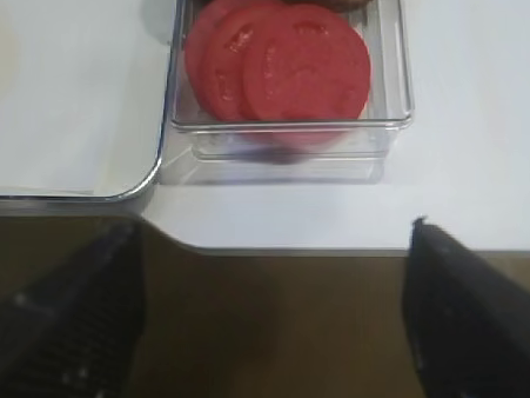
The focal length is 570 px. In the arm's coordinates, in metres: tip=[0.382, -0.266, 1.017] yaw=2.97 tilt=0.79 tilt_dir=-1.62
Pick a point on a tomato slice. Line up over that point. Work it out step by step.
Tomato slice: pixel (221, 88)
Spot straight below the gripper: (337, 382)
Offset right in the picture ≈ -0.049 m
Offset up in the picture ≈ 0.136 m
Picture right, in the arm's axes = (cos(yaw), sin(yaw)) = (cos(2.97), sin(2.97)) = (-0.985, 0.171)
Picture up, in the arm's axes = (-sin(yaw), cos(yaw)) = (-0.171, -0.985)
Move = offset right × picture right + offset up × picture up = -0.049 × (-0.985, 0.171) + 0.136 × (-0.171, -0.985) = (0.025, -0.142) m
Goal = tip + move = (0.382, -0.266) + (0.025, -0.142) = (0.407, -0.408) m
Distance to move = √(0.025² + (-0.142)²) = 0.144 m
Lined up to begin with (within 0.02 m)? 0.144 ≥ 0.02, so no
